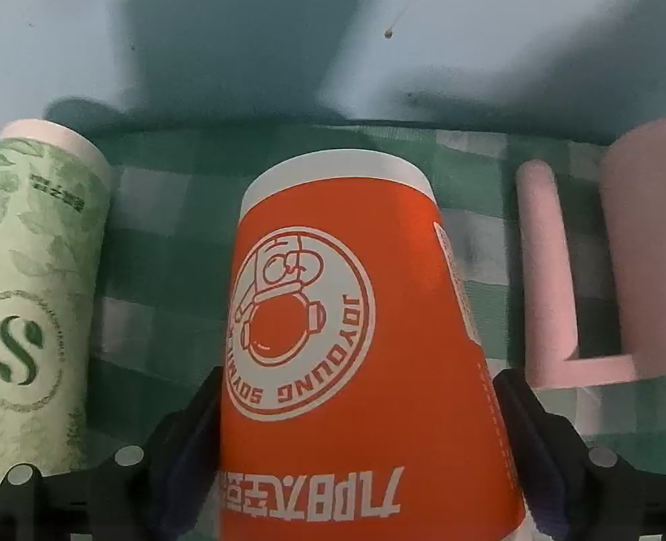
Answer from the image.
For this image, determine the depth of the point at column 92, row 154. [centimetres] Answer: 13.6
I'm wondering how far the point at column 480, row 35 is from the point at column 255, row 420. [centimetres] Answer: 14.5
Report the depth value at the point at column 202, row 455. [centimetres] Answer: 8.6
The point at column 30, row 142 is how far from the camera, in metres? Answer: 0.113
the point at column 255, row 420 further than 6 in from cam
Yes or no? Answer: no
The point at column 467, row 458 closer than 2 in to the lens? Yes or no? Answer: no
